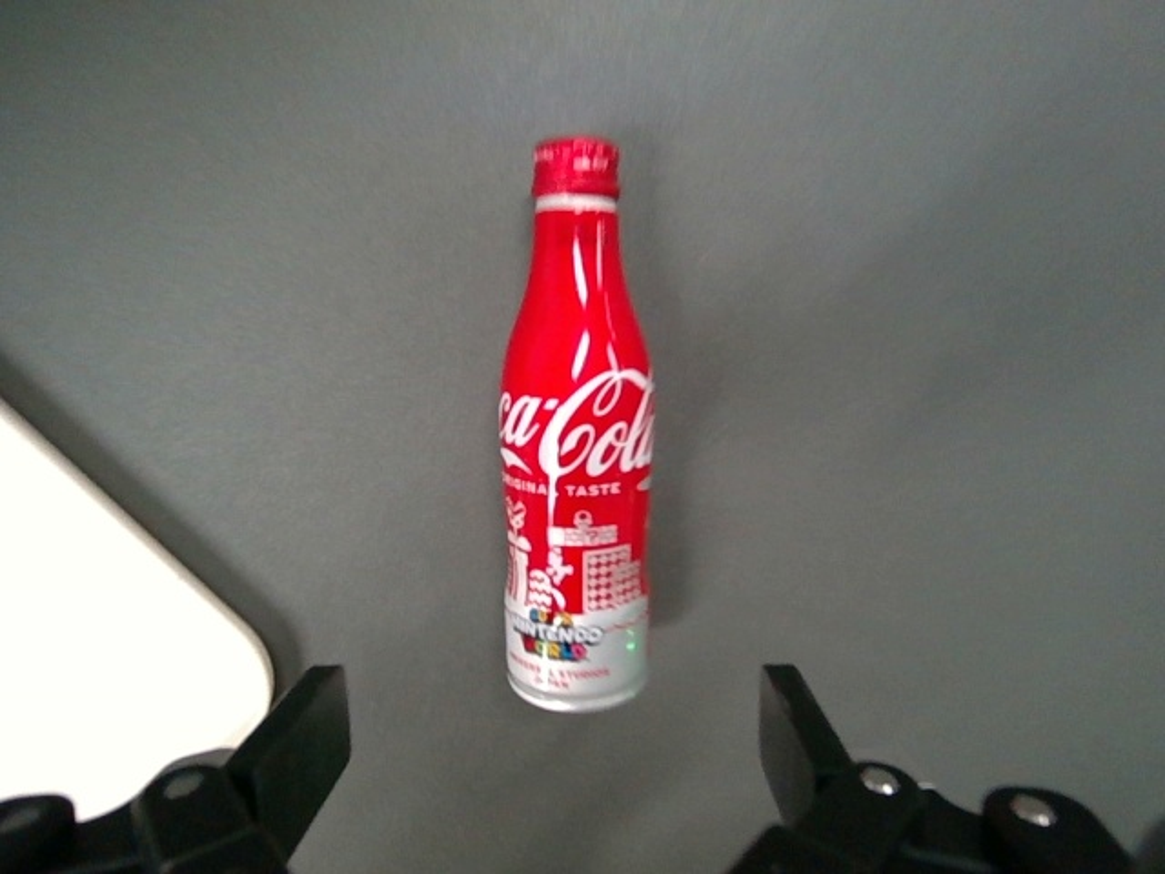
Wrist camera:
Q: How far should the jaws open to grab the bottle @ 579,456?
A: 4.9 centimeters.
Q: Determine the length of the bottle @ 579,456.
A: 17.9 centimeters.
